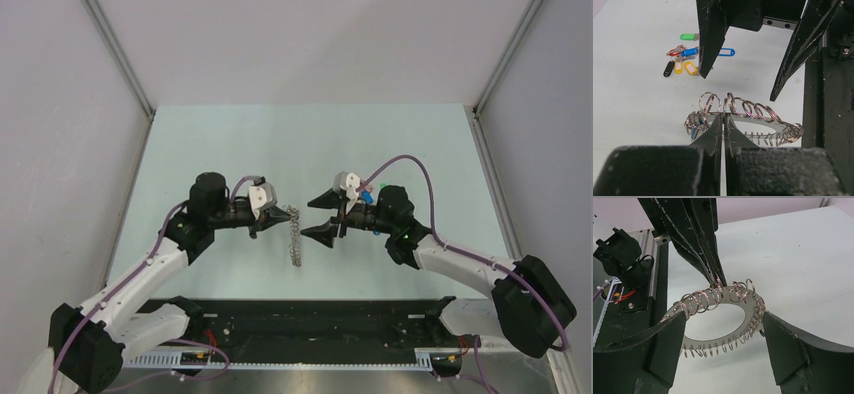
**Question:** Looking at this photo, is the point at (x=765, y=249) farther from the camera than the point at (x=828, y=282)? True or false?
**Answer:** True

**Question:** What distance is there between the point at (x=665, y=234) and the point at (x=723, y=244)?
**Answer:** 391 millimetres

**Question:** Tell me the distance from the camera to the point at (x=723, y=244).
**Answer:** 553 millimetres

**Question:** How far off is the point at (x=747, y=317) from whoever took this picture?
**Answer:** 182 millimetres

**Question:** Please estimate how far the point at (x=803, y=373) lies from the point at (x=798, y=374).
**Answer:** 6 millimetres

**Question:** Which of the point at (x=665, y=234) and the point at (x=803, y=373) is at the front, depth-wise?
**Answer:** The point at (x=803, y=373)

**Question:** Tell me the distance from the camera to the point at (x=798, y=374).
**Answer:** 78 millimetres

